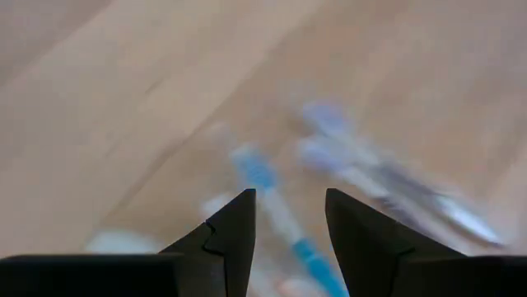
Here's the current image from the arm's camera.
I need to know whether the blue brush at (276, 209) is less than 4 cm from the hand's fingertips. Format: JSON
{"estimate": false}

